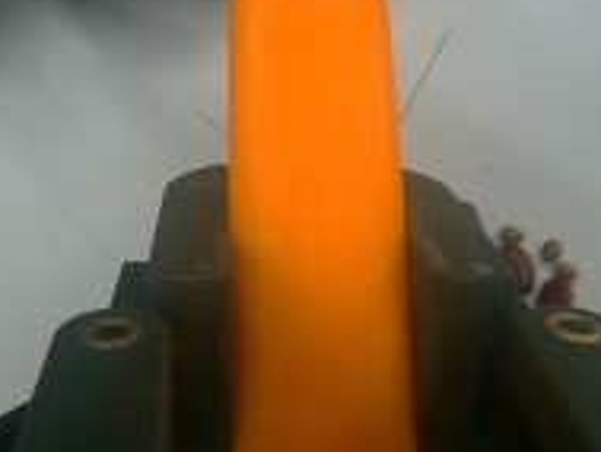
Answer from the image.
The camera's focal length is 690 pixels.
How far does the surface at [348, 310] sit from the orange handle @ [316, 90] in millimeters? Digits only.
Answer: 23
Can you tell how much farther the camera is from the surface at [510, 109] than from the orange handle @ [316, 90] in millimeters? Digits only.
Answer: 126
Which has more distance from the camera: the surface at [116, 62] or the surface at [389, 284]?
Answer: surface at [116, 62]
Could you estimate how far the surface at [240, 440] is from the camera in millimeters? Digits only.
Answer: 76
